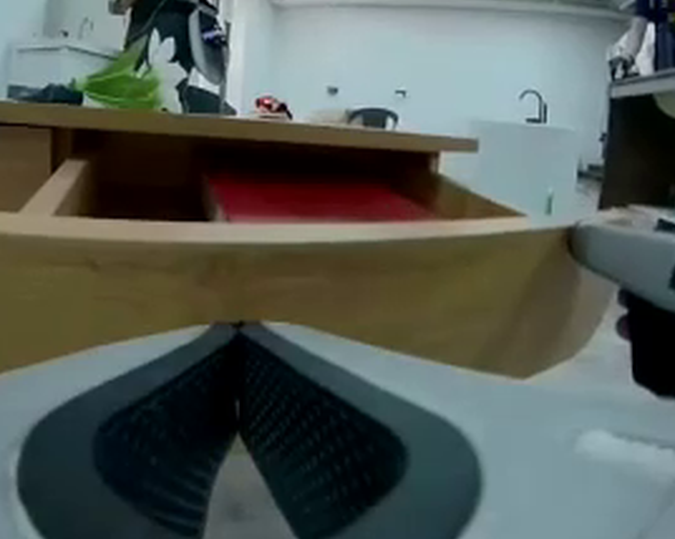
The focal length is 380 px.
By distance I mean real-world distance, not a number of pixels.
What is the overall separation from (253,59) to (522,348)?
572.0 centimetres

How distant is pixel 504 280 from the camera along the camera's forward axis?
196mm

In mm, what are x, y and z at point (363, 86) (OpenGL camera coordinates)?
(488, 2668, -5306)

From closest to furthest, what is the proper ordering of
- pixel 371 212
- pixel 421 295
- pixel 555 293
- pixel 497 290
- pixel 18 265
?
pixel 18 265
pixel 421 295
pixel 497 290
pixel 555 293
pixel 371 212

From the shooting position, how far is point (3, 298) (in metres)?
0.100

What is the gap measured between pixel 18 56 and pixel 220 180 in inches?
84.70

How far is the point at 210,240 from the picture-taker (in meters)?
0.124

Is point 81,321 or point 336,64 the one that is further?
point 336,64

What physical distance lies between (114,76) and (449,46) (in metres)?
5.908

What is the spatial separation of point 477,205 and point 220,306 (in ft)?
0.902

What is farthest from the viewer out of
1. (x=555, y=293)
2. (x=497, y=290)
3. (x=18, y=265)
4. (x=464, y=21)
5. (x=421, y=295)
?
(x=464, y=21)

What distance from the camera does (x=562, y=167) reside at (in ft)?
7.935

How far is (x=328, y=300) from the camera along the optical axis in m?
0.153

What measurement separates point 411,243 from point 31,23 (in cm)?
255.0

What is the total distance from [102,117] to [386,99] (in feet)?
18.827

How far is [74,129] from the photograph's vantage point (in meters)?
0.239

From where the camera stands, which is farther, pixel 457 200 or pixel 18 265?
pixel 457 200

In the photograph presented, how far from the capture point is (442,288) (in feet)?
0.584

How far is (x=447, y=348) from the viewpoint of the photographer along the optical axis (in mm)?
197

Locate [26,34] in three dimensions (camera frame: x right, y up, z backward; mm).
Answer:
(-1769, 1257, -1410)

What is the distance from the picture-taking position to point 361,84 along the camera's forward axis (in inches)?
208.21

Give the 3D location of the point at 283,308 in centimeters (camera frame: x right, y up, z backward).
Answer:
(-2.0, -1.5, -14.6)

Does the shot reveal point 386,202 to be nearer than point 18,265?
No
